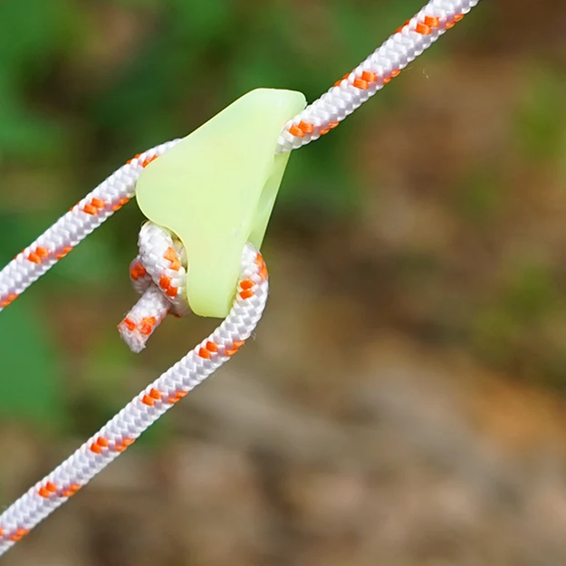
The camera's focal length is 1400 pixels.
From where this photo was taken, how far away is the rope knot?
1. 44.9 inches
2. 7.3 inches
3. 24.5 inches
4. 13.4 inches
2.
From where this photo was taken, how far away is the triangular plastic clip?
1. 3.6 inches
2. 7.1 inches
2.
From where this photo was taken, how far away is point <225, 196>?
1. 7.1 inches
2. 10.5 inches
1.
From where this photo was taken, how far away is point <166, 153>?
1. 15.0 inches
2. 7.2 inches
2.
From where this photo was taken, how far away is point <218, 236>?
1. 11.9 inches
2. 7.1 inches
2.
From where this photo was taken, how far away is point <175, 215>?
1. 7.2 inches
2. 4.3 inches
1.
